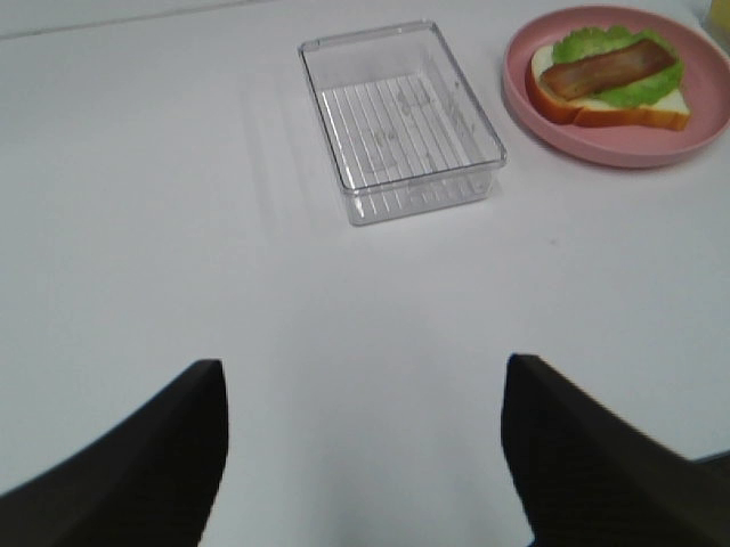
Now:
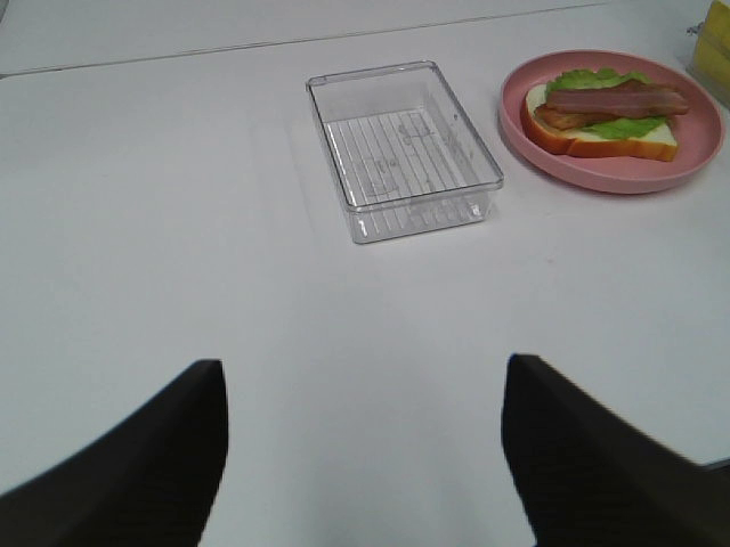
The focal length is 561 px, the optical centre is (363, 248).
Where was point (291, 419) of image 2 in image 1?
[290, 414]
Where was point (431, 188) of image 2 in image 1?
[431, 164]
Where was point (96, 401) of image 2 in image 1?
[92, 397]
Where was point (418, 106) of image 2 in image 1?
[417, 70]
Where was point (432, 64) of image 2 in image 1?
[432, 24]
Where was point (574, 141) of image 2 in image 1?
[581, 110]
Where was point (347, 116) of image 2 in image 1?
[342, 83]
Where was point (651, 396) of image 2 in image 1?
[654, 384]
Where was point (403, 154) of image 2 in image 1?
[401, 125]
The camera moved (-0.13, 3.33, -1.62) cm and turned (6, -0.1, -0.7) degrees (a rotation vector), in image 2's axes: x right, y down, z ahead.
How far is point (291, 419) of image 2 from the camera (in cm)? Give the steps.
Same point in image 1: (290, 414)
Lens distortion: small
Corrected for the turn = (290, 414) rotated by (-6, 0.1, 0.7) degrees = (286, 479)
Disparity in y = 479 - 419 = 60 px
Pixels from centre = 479 - 248 = 231 px
Depth = (focal length · move down - pixels from centre · move ahead) / disparity = (561 · 3.33 - 231 · (-1.62)) / 60 = (1868.13 - (-374.22)) / 60 = 2242.35 / 60 = 37.4 cm
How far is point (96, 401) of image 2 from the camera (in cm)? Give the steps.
Same point in image 1: (92, 397)
Lens distortion: small
Corrected for the turn = (92, 397) rotated by (-6, 0.1, 0.7) degrees = (82, 458)
Disparity in y = 458 - 401 = 57 px
Pixels from centre = 458 - 248 = 210 px
Depth = (focal length · move down - pixels from centre · move ahead) / disparity = (561 · 3.33 - 210 · (-1.62)) / 57 = (1868.13 - (-340.2)) / 57 = 2208.33 / 57 = 38.7 cm
